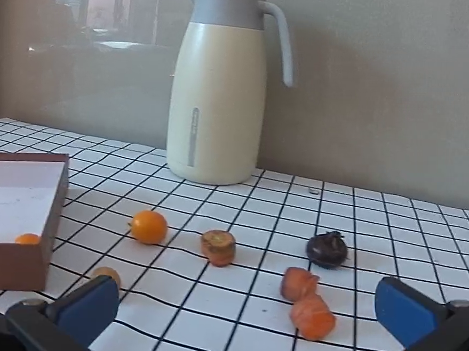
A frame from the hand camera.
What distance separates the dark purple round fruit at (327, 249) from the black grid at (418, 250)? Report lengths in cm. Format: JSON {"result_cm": 14.4}
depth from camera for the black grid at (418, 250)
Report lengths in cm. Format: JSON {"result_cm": 45.2}
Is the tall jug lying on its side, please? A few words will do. No, it's standing upright.
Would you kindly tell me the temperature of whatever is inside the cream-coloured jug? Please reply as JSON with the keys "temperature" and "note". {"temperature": null, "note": "The temperature of the contents can't be told from the photo."}
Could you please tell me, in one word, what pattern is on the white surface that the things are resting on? Grid
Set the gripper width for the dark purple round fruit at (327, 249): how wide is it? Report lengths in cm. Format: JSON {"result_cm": 4.2}
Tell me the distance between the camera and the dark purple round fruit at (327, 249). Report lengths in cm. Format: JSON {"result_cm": 38.9}
